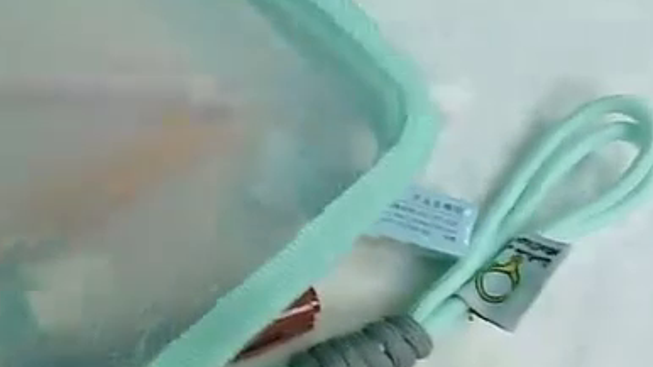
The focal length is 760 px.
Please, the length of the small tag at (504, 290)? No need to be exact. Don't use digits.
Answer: Three centimetres
